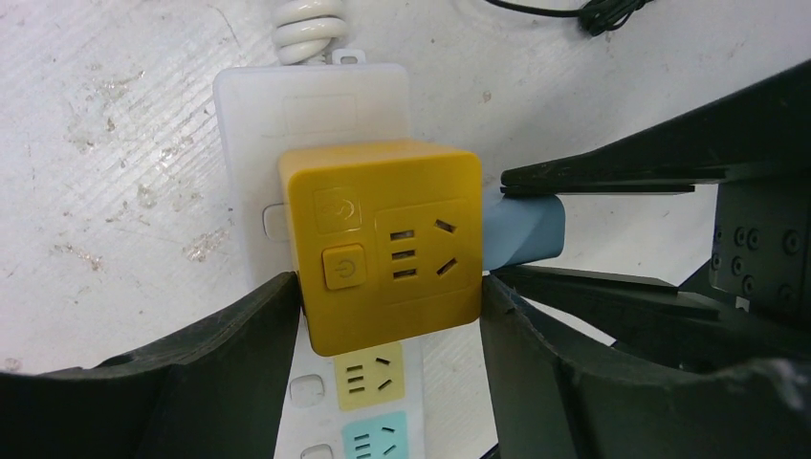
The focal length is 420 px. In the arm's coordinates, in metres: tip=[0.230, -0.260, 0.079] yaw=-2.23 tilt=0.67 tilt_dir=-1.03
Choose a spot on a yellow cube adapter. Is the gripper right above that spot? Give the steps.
Yellow cube adapter: at (387, 239)
Going straight down, the gripper lands at: (389, 281)
Error right in the picture ≈ -0.005 m
Error up in the picture ≈ 0.021 m
Picture right, in the arm's axes = (cos(yaw), sin(yaw)) = (cos(-2.23), sin(-2.23)) = (-0.612, -0.790)
Picture up, in the arm's axes = (-sin(yaw), cos(yaw)) = (0.790, -0.612)
Move = error right × picture right + error up × picture up = -0.005 × (-0.612, -0.790) + 0.021 × (0.790, -0.612) = (0.020, -0.009) m
Goal = tip + move = (0.230, -0.260) + (0.020, -0.009) = (0.250, -0.269) m
Length of the move = √(0.020² + (-0.009)²) = 0.022 m
Lined up (within 0.02 m)? 0.022 ≥ 0.02, so no
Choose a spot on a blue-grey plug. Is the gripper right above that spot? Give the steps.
Blue-grey plug: at (521, 229)
Going straight down, the gripper lands at: (389, 281)
Error right in the picture ≈ 0.051 m
Error up in the picture ≈ 0.016 m
Picture right, in the arm's axes = (cos(yaw), sin(yaw)) = (cos(-2.23), sin(-2.23)) = (-0.612, -0.790)
Picture up, in the arm's axes = (-sin(yaw), cos(yaw)) = (0.790, -0.612)
Move = error right × picture right + error up × picture up = 0.051 × (-0.612, -0.790) + 0.016 × (0.790, -0.612) = (-0.019, -0.050) m
Goal = tip + move = (0.230, -0.260) + (-0.019, -0.050) = (0.211, -0.310) m
Length of the move = √((-0.019)² + (-0.050)²) = 0.053 m
Lined up (within 0.02 m)? 0.053 ≥ 0.02, so no
